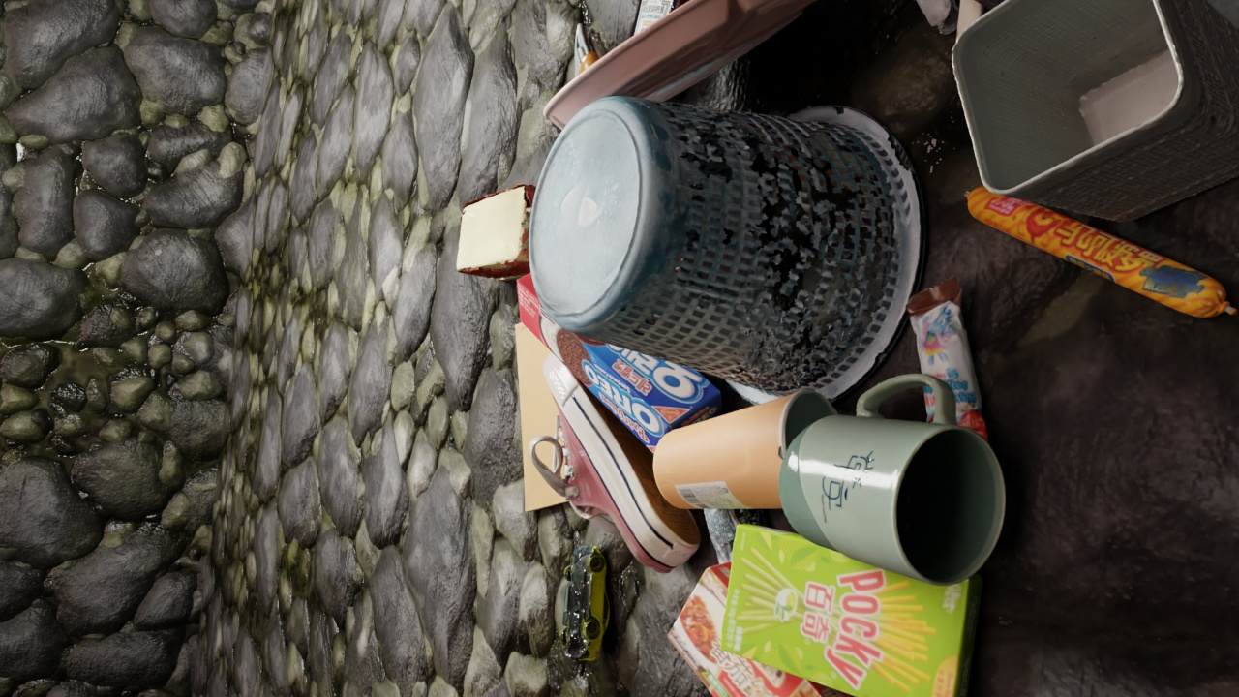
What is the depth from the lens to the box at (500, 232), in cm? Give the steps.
Edge pixels: (510, 187), (510, 279)
Real span parallel to the image plane ≈ 10.1 cm
Span in the image = 279 − 187 = 92 px
Focal length ≈ 890 px
Depth = focal length × real span / span in the image = 890 × 10.1 / 92 = 97.7 cm
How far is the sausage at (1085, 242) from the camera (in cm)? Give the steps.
Edge pixels: (966, 198), (1236, 311)
Real span parallel to the image plane ≈ 15.6 cm
Span in the image = √((1236 − 966)² + (311 − 198)²) = 293 px
Depth = focal length × real span / span in the image = 890 × 15.6 / 293 = 47.4 cm
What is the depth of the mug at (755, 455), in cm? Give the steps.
Edge pixels: (653, 469), (836, 412)
Real span parallel to the image plane ≈ 13.4 cm
Span in the image = √((836 − 653)² + (469 − 412)²) = 192 px
Depth = focal length × real span / span in the image = 890 × 13.4 / 192 = 62.1 cm
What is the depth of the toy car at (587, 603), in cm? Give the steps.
Edge pixels: (590, 545), (581, 662)
Real span parallel to the image plane ≈ 10.9 cm
Span in the image = √((590 − 581)² + (662 − 545)²) = 117 px
Depth = focal length × real span / span in the image = 890 × 10.9 / 117 = 82.9 cm
